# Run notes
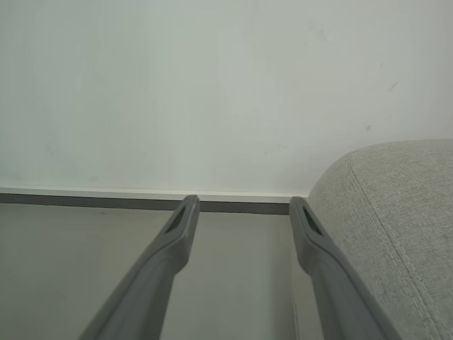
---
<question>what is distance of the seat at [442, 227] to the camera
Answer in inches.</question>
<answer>5.5</answer>
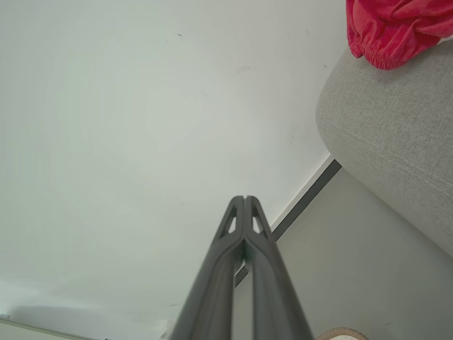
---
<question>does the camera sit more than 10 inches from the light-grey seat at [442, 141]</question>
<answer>no</answer>
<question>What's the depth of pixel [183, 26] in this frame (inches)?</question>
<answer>21.8</answer>
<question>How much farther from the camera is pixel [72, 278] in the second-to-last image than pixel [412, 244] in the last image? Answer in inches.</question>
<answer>3.1</answer>
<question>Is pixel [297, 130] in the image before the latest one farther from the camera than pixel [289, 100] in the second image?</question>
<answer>no</answer>
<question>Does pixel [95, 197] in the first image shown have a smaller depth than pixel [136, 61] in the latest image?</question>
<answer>no</answer>
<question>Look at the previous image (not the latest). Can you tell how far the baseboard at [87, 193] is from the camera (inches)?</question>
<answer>26.9</answer>
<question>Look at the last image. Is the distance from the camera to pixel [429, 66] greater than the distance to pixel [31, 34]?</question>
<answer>no</answer>
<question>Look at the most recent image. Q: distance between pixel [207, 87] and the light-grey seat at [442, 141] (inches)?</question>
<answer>20.7</answer>
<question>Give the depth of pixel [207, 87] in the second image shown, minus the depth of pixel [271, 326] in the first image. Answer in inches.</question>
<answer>8.6</answer>
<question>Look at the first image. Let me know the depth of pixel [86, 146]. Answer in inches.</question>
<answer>23.9</answer>
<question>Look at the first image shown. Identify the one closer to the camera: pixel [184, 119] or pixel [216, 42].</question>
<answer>pixel [216, 42]</answer>
